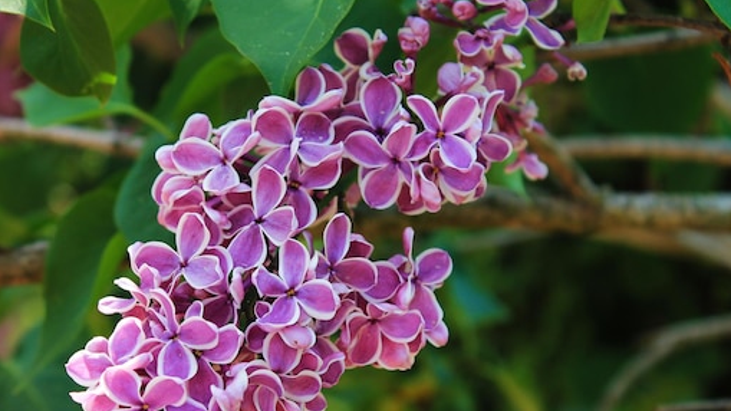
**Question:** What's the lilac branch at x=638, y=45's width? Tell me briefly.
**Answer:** 5 mm wide.

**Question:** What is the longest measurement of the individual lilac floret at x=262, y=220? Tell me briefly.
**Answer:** around 21 mm

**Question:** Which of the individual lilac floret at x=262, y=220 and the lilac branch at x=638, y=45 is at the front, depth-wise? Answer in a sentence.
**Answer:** The individual lilac floret is nearer the lens.

